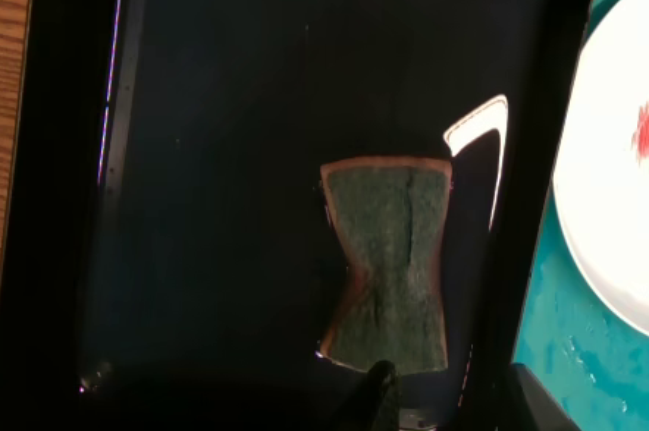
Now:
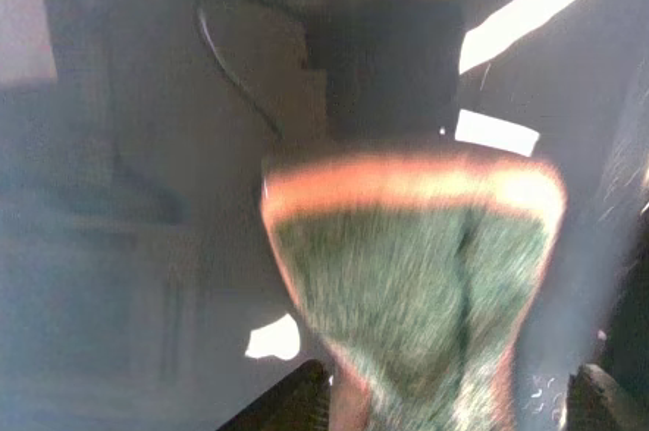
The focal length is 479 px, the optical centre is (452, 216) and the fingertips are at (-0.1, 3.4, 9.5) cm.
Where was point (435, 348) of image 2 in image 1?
[396, 231]
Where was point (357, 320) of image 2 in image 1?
[364, 221]
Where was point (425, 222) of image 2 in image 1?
[391, 172]
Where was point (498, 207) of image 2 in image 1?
[422, 167]
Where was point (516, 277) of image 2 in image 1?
[431, 200]
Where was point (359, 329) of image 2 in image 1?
[365, 225]
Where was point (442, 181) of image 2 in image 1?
[399, 160]
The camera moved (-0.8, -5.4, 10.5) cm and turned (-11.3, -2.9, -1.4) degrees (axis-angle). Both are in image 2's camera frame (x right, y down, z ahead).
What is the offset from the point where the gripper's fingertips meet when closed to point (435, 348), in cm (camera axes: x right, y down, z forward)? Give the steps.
Same point in image 1: (396, 231)
Lens distortion: small
Without the rotation = (396, 231) rotated by (11.3, 2.9, 1.4) degrees = (421, 135)
Shift in y = 135 − 348 = -213 px
Pixels from centre = 135 − 216 = -81 px
Depth = (focal length × move down − pixels from centre × move ahead) / shift = (479 × (-5.4) − (-81) × 10.5) / (-213) = (-2586.6 − (-850.5)) / (-213) = -1736.1 / (-213) = 8.2 cm
Right of the camera = (x − centre x) × depth / focal length = (435 − 452) × 8.2 / 479 = -0.3 cm
Down from the camera = (y − centre y) × depth / focal length = (348 − 216) × 8.2 / 479 = 2.3 cm
From the fingertips = (right, down, depth) − fingertips = (-0.3, 2.3, 8.2) − (-0.1, 3.4, 9.5) = (-0.2, -1.1, -1.3) cm
Is that point where the fingertips would close? maybe
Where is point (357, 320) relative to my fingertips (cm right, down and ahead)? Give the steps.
Same point in image 1: (364, 221)
Lens distortion: small
Without the rotation = (364, 221) rotated by (11.3, 2.9, 1.4) degrees = (389, 124)
Shift in y = 124 − 320 = -196 px
Pixels from centre = 124 − 216 = -92 px
Depth = (focal length × move down − pixels from centre × move ahead) / shift = (479 × (-5.4) − (-92) × 10.5) / (-196) = (-2586.6 − (-966)) / (-196) = -1620.6 / (-196) = 8.3 cm
Right of the camera = (x − centre x) × depth / focal length = (357 − 452) × 8.3 / 479 = -1.6 cm
Down from the camera = (y − centre y) × depth / focal length = (320 − 216) × 8.3 / 479 = 1.8 cm
From the fingertips = (right, down, depth) − fingertips = (-1.6, 1.8, 8.3) − (-0.1, 3.4, 9.5) = (-1.5, -1.6, -1.2) cm
Is that point where the fingertips would close? no
